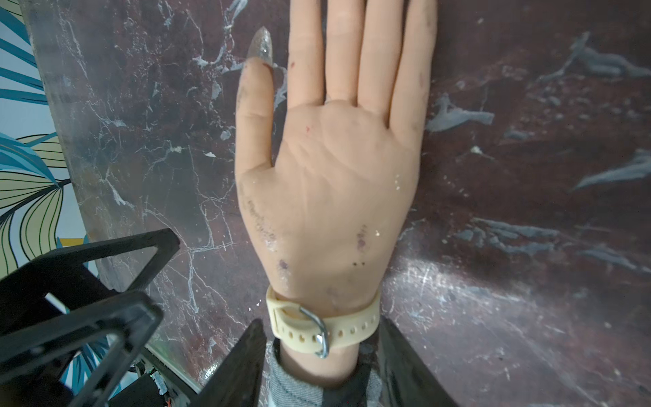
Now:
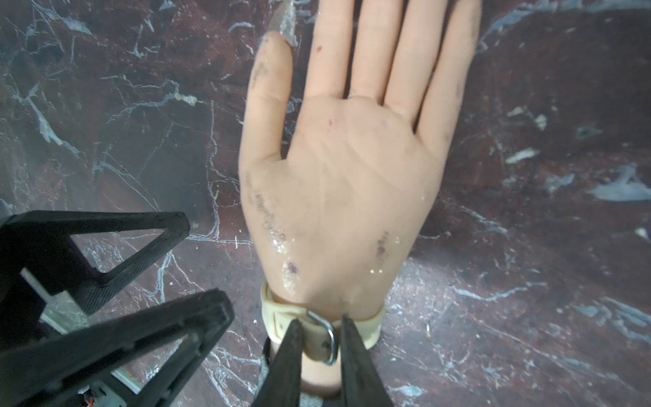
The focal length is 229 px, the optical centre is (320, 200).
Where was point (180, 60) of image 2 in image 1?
[168, 125]
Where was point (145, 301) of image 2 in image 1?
[186, 309]
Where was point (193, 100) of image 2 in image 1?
[179, 148]
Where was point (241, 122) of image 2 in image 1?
[206, 154]
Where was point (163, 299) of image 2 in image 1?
[195, 305]
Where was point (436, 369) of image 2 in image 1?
hidden
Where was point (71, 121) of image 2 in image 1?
[127, 186]
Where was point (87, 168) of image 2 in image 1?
[140, 216]
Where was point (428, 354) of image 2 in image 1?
hidden
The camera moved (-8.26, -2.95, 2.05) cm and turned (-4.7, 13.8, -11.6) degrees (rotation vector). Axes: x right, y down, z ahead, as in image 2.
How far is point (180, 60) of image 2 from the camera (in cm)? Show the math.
Same point in image 1: (168, 125)
Lens distortion: small, but non-square pixels can throw off triangulation
Depth ≈ 15.5 cm
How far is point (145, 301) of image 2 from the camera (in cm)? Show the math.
Same point in image 1: (186, 309)
Lens distortion: small, but non-square pixels can throw off triangulation
Depth ≈ 22.8 cm
